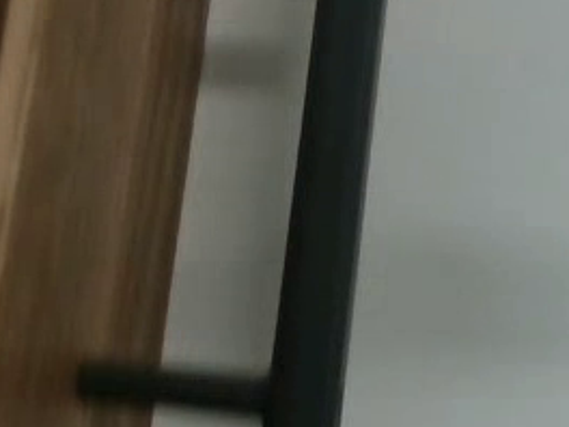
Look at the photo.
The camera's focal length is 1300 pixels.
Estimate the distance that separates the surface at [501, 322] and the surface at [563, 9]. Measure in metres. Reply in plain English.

roughly 0.090 metres

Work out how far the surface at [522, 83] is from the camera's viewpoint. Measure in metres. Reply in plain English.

It's about 0.361 metres away.

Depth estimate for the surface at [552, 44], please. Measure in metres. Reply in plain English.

I'd estimate 0.363 metres.

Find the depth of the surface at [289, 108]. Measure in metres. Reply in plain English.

Looks like 0.377 metres.

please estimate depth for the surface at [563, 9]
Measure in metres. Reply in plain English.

I'd estimate 0.365 metres.

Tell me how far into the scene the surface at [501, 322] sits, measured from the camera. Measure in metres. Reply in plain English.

That's 0.345 metres.

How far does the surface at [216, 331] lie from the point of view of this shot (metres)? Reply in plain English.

It's 0.362 metres away.

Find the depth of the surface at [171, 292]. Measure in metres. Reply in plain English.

It's roughly 0.367 metres from the lens.

